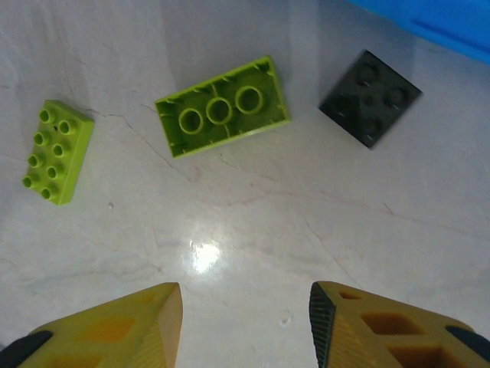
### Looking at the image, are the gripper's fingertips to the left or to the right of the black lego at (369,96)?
Left.

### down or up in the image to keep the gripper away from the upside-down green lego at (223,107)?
Down.

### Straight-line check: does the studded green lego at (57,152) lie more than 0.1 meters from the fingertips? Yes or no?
Yes.

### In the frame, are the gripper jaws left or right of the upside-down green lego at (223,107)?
Right.

